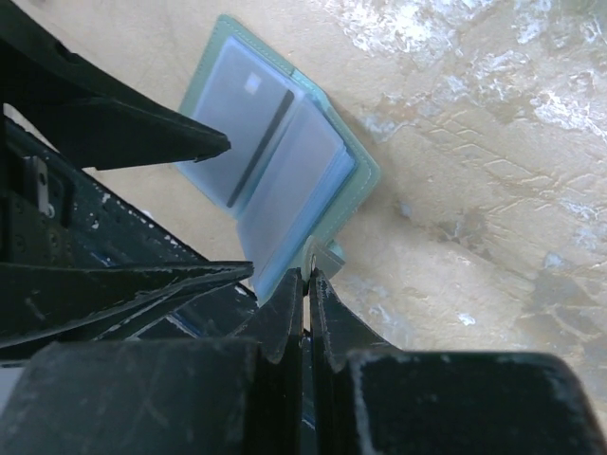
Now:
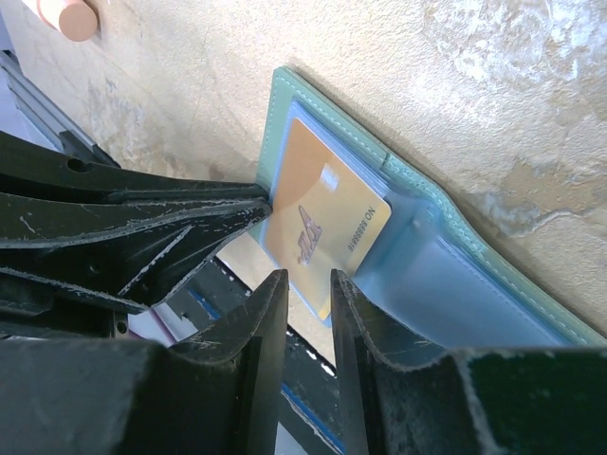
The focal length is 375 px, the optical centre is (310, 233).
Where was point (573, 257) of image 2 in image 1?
[410, 149]
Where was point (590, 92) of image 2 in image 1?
[414, 58]
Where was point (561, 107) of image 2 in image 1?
[403, 66]
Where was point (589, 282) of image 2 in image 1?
[417, 162]
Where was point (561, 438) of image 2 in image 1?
on the gripper
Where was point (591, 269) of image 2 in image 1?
[418, 154]
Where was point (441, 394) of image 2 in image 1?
on the gripper
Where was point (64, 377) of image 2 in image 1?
on the gripper
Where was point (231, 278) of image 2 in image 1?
[151, 225]
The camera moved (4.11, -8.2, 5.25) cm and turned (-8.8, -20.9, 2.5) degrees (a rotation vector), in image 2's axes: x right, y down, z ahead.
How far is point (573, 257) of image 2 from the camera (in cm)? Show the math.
In image 1: (410, 149)
Lens distortion: small
Without the rotation = (410, 149) rotated by (8.8, 20.9, -2.5) degrees = (586, 53)
Disparity in y = 53 − 257 = -204 px
Pixels from centre = 53 − 233 = -180 px
Depth = (focal length × move down − pixels from centre × move ahead) / disparity = (375 × (-8.2) − (-180) × 5.25) / (-204) = (-3075 − (-945)) / (-204) = -2130 / (-204) = 10.4 cm
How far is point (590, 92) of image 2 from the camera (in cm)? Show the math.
In image 1: (414, 58)
Lens distortion: small
Without the rotation = (414, 58) rotated by (8.8, 20.9, -2.5) degrees = (596, -75)
Disparity in y = -75 − 92 = -167 px
Pixels from centre = -75 − 233 = -308 px
Depth = (focal length × move down − pixels from centre × move ahead) / disparity = (375 × (-8.2) − (-308) × 5.25) / (-167) = (-3075 − (-1617)) / (-167) = -1458 / (-167) = 8.7 cm
